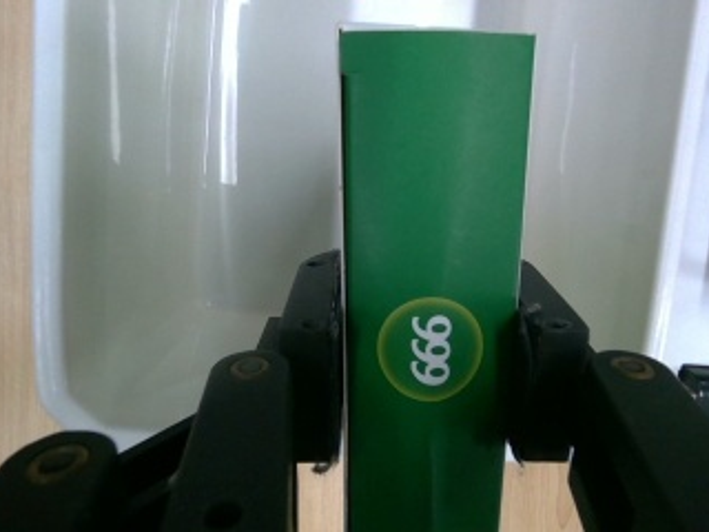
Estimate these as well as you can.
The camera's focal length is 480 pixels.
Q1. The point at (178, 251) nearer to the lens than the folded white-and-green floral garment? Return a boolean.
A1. no folded white-and-green floral garment in this image

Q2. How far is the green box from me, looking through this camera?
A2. about 7.6 cm

